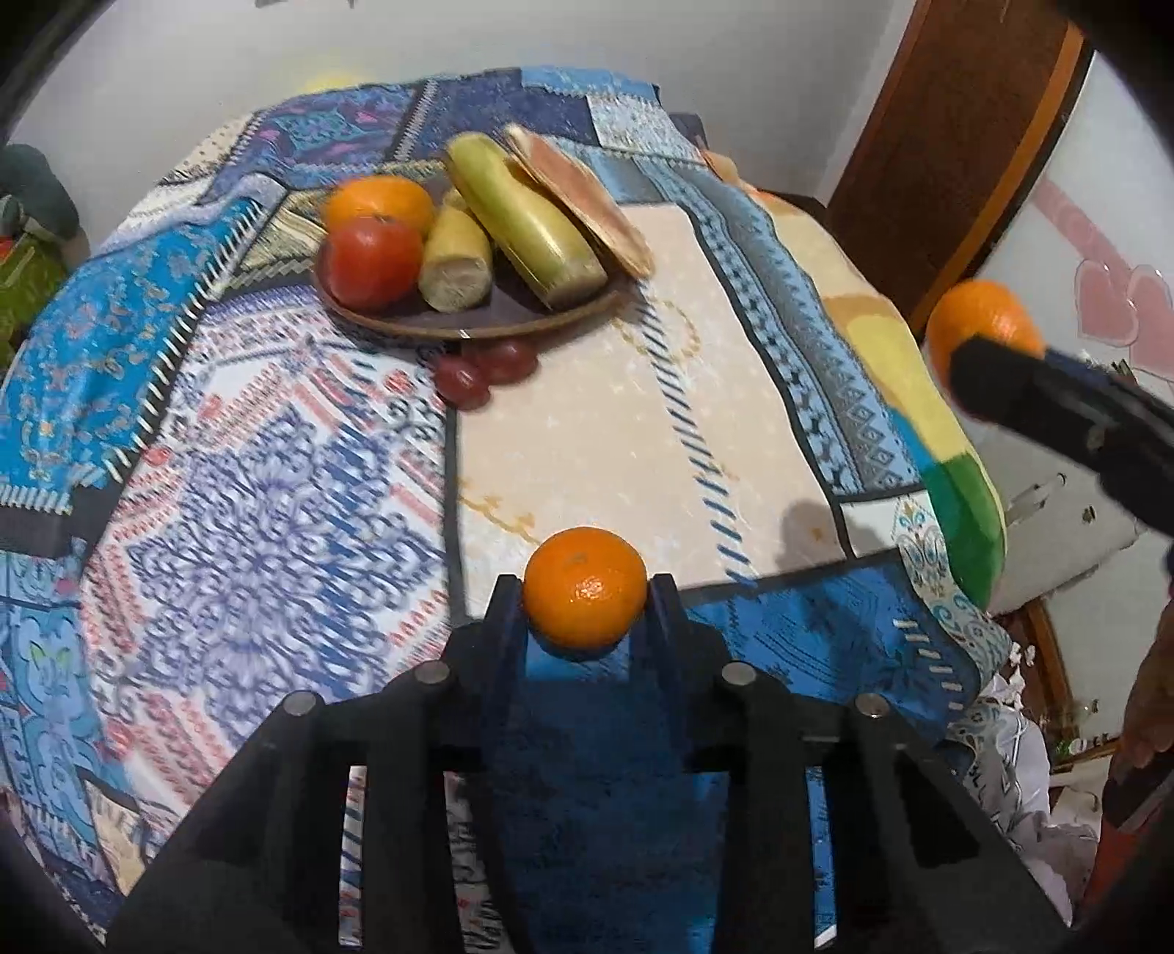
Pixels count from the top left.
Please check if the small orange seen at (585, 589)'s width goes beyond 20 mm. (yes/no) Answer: Yes.
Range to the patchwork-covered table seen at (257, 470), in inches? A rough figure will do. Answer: About 6 in.
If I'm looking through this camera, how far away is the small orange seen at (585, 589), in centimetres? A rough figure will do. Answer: About 10 cm.
